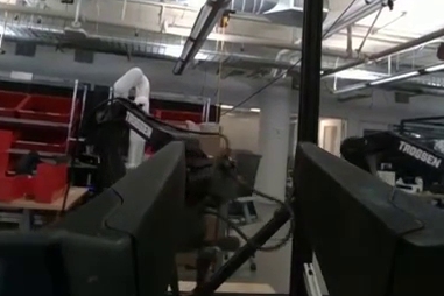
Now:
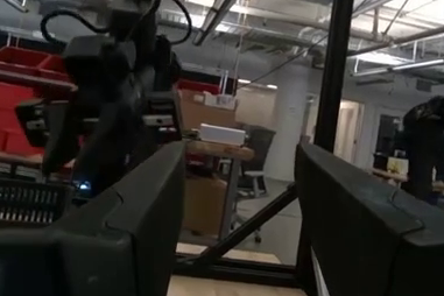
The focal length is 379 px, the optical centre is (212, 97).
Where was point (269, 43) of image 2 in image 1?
[249, 68]
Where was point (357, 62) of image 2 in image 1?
[335, 79]
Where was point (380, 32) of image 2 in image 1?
[354, 49]
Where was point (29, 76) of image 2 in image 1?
[8, 118]
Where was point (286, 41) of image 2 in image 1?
[264, 64]
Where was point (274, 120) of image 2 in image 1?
[260, 143]
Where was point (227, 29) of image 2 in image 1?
[206, 57]
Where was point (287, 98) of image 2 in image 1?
[270, 120]
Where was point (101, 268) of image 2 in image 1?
on the gripper
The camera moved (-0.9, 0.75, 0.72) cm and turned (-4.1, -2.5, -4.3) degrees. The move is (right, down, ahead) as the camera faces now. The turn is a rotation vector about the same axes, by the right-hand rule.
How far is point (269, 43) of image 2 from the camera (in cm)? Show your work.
In image 1: (249, 68)
Lens distortion: small
Corrected for the turn = (249, 68) rotated by (4.1, 2.5, 4.3) degrees = (269, 44)
Shift in y = 44 - 43 = 1 px, too small to triangulate
Estimated depth ≈ 535.5 cm
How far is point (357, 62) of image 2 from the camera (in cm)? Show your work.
In image 1: (335, 79)
Lens distortion: small
Corrected for the turn = (335, 79) rotated by (4.1, 2.5, 4.3) degrees = (356, 61)
Shift in x = 356 - 357 = -1 px, too small to triangulate
Estimated depth ≈ 545.5 cm
